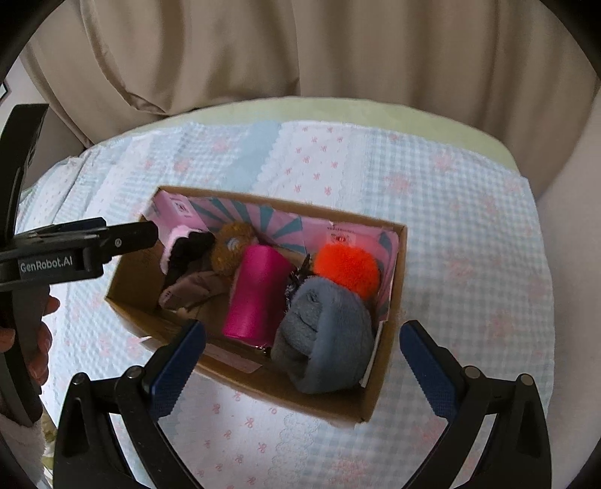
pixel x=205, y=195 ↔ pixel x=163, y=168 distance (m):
0.28
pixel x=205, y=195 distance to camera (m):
0.22
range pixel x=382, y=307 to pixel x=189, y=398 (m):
0.24
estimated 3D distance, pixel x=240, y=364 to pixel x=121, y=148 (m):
0.75
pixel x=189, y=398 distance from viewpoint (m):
0.22
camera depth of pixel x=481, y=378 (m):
0.06
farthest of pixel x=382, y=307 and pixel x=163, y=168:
pixel x=163, y=168
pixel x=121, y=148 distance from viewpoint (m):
0.51
